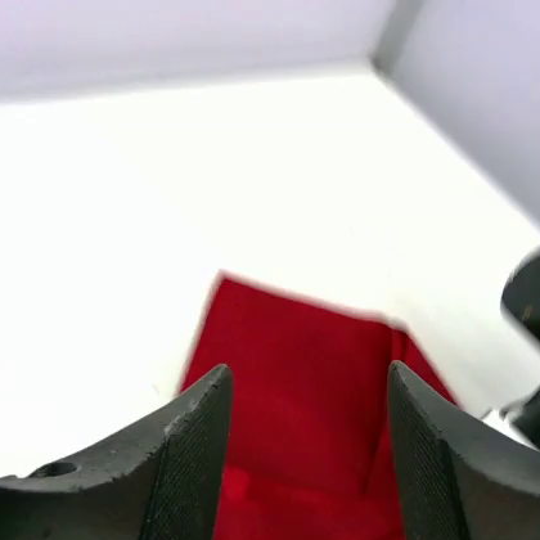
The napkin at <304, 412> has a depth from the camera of 40.7 cm.
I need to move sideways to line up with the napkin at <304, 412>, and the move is 0.3 cm left.
